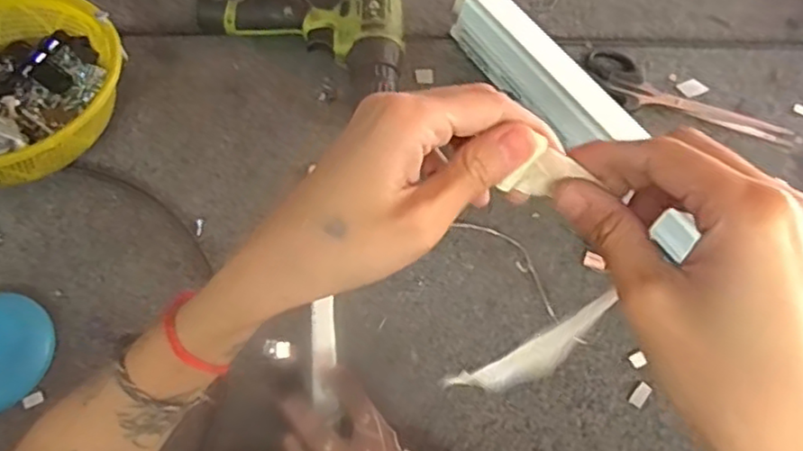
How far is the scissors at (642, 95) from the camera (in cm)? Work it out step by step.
Opposite edges: (587, 53), (792, 147)
Real size across the line of sight ≈ 19.4 cm
Apparent size = sqrt((792 - 587)^2 + (147 - 53)^2) = 226 px
Focal length ≈ 640 px
Depth = focal length * real size / apparent size = 640 * 19.4 / 226 = 54.9 cm
